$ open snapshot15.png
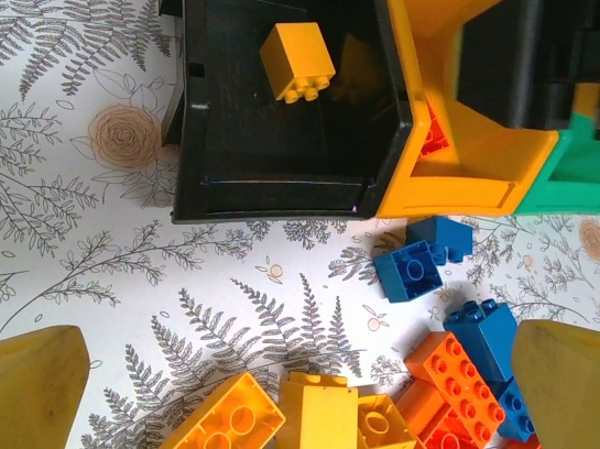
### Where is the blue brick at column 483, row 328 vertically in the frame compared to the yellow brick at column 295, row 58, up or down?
down

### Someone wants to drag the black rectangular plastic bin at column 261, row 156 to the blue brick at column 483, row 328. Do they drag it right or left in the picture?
right

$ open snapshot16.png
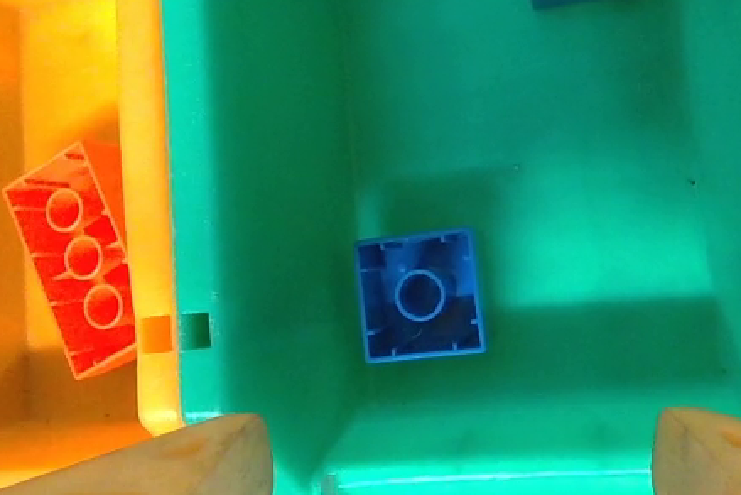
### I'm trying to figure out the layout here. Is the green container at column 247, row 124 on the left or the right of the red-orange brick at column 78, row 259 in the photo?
right

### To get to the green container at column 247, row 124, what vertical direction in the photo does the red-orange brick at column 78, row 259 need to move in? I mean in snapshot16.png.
up

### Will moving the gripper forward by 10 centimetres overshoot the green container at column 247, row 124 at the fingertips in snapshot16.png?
Yes

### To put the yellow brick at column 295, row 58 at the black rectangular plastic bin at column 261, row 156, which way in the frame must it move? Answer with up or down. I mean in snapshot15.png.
down

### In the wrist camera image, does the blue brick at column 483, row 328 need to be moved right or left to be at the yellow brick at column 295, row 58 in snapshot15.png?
left

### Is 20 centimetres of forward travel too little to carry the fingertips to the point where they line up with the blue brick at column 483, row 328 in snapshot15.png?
No

